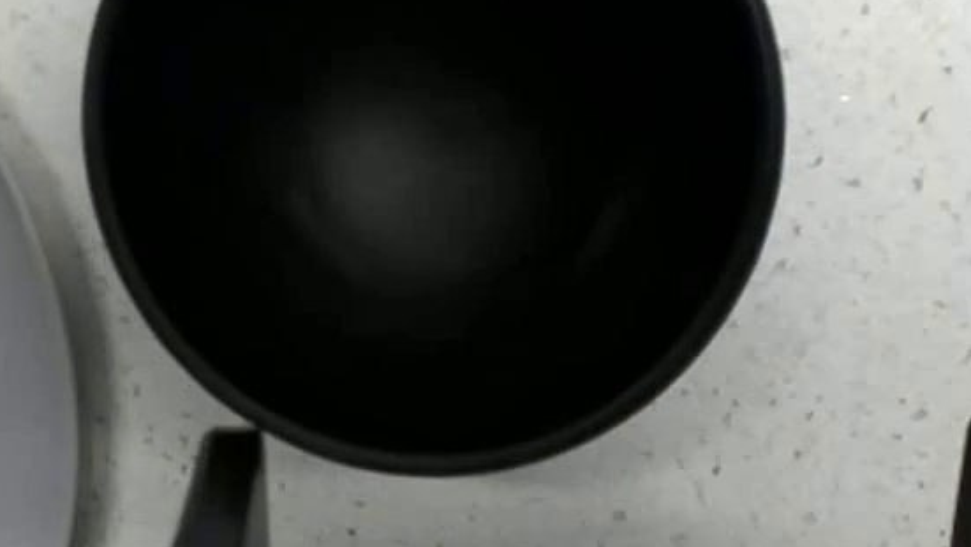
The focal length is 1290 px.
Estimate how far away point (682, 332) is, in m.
0.223
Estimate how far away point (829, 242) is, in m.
0.270
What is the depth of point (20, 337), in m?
0.310
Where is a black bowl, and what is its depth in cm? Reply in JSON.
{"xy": [434, 80], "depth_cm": 27.7}
